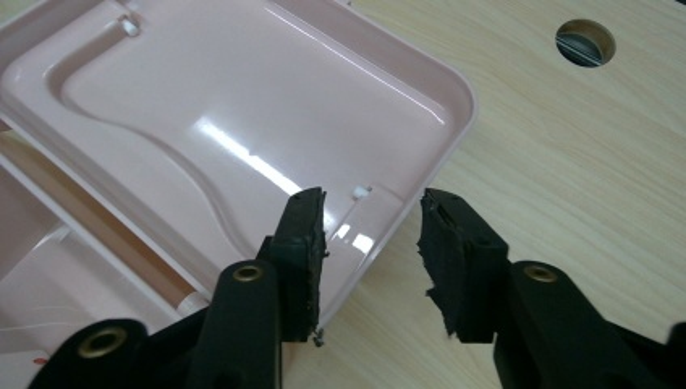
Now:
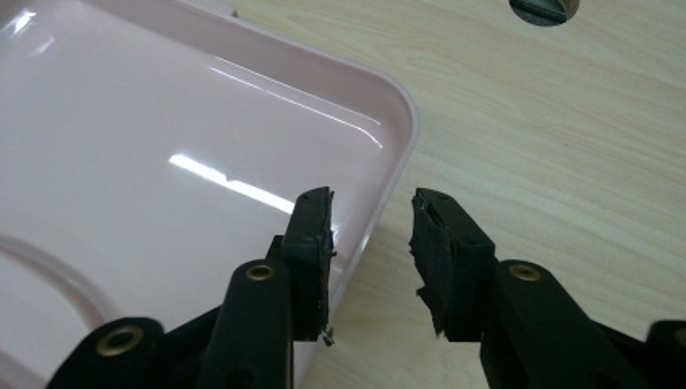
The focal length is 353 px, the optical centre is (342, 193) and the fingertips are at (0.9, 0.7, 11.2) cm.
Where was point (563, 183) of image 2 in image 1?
[573, 197]
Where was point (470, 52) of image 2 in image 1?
[514, 75]
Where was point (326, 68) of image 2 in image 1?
[409, 58]
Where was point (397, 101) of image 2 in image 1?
[462, 92]
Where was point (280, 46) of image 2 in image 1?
[378, 34]
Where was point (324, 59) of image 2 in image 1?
[411, 50]
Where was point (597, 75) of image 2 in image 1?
[618, 115]
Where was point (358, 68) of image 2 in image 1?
[436, 62]
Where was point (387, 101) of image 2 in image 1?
[454, 91]
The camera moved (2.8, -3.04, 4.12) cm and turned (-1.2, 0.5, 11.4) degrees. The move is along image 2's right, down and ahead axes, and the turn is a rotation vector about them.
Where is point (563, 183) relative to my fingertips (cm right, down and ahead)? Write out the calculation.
Match in image 1: (573, 197)
Lens distortion: small
Without the rotation = (573, 197) rotated by (1.2, -0.5, -11.4) degrees = (564, 144)
Disparity in y = 144 − 183 = -39 px
Pixels from centre = 144 − 193 = -49 px
Depth = (focal length × move down − pixels from centre × move ahead) ÷ disparity = (353 × (-3.04) − (-49) × 4.12) ÷ (-39) = (-1073.12 − (-201.88)) ÷ (-39) = -871.24 ÷ (-39) = 22.3 cm
Right of the camera = (x − centre x) × depth ÷ focal length = (563 − 342) × 22.3 ÷ 353 = 14.0 cm
Down from the camera = (y − centre y) × depth ÷ focal length = (183 − 193) × 22.3 ÷ 353 = -0.6 cm
Offset = (right, down, depth) − fingertips = (14.0, -0.6, 22.3) − (0.9, 0.7, 11.2) = (13.1, -1.3, 11.1) cm
Between the fingers? no
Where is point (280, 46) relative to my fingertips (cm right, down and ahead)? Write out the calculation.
Match in image 1: (378, 34)
Lens distortion: small
Without the rotation = (378, 34) rotated by (1.2, -0.5, -11.4) degrees = (342, 21)
Disparity in x = 342 − 280 = 62 px
Pixels from centre = 342 − 342 = 0 px
Depth = (focal length × move right − pixels from centre × move ahead) ÷ disparity = (353 × 2.8 − 0 × 4.12) ÷ 62 = (988.4 − 0) ÷ 62 = 988.4 ÷ 62 = 15.9 cm
Right of the camera = (x − centre x) × depth ÷ focal length = (280 − 342) × 15.9 ÷ 353 = -2.8 cm
Down from the camera = (y − centre y) × depth ÷ focal length = (46 − 193) × 15.9 ÷ 353 = -6.6 cm
Offset = (right, down, depth) − fingertips = (-2.8, -6.6, 15.9) − (0.9, 0.7, 11.2) = (-3.7, -7.3, 4.7) cm
Between the fingers? no
